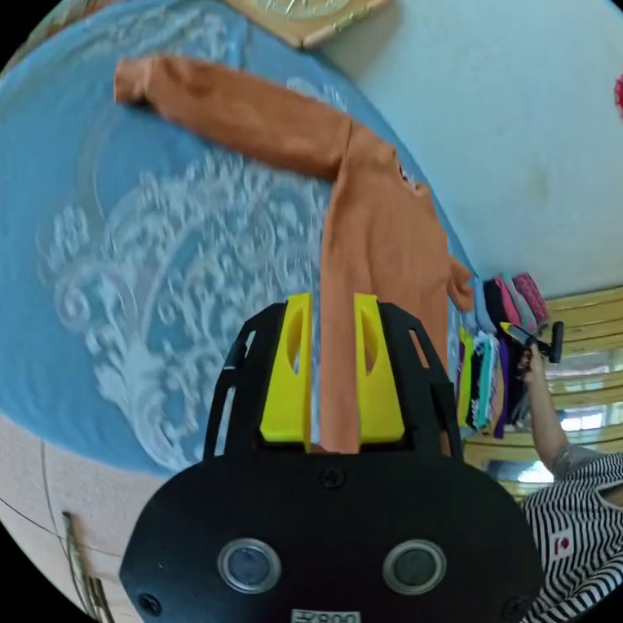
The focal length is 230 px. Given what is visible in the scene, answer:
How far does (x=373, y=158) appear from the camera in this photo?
0.569 m

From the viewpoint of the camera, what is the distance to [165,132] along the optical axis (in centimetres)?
25.6

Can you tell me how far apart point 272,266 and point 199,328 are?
0.508ft

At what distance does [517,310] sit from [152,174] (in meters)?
1.976

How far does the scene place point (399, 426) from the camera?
0.208 feet

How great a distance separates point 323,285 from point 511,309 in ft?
5.362

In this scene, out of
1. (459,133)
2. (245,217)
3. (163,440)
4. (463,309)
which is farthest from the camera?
(463,309)

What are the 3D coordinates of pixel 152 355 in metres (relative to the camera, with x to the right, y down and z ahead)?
(-0.193, 0.052, 0.239)

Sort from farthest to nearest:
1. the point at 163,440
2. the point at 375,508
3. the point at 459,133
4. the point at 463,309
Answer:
the point at 463,309 → the point at 459,133 → the point at 163,440 → the point at 375,508

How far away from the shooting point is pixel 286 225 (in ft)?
1.317

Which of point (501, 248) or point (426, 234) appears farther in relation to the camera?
point (501, 248)

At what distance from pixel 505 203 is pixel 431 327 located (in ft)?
3.179

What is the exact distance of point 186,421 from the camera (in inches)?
9.90

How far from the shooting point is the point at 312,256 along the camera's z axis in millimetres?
436

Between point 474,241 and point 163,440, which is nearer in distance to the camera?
point 163,440

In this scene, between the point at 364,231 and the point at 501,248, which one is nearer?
the point at 364,231

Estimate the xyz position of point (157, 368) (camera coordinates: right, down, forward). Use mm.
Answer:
(-187, 69, 241)

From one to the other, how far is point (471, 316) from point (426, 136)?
112.5 centimetres

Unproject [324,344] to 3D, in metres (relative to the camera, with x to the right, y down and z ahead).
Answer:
(0.024, 0.059, 0.412)

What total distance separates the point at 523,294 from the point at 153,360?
80.24 inches

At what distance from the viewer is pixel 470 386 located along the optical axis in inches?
36.76

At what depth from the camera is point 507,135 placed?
58.7 cm

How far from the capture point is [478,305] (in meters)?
1.410
